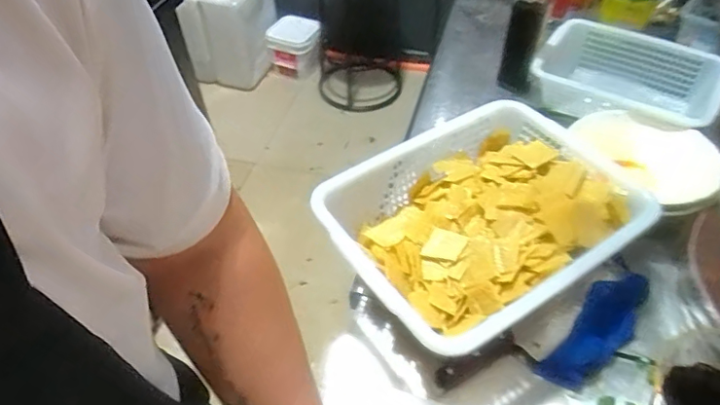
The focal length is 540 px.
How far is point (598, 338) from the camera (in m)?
0.664
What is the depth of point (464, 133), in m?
0.680
